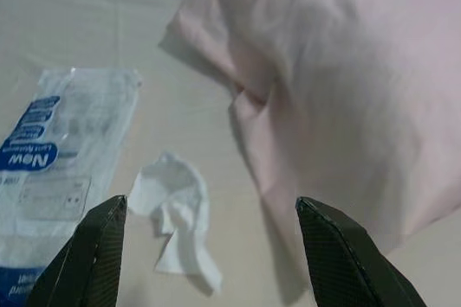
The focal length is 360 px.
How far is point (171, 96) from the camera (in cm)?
45.5
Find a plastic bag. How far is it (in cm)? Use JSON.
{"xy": [28, 187], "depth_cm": 39.1}
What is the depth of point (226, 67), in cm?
43.7
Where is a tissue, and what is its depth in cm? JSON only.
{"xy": [175, 218], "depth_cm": 32.5}
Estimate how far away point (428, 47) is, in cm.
26.8
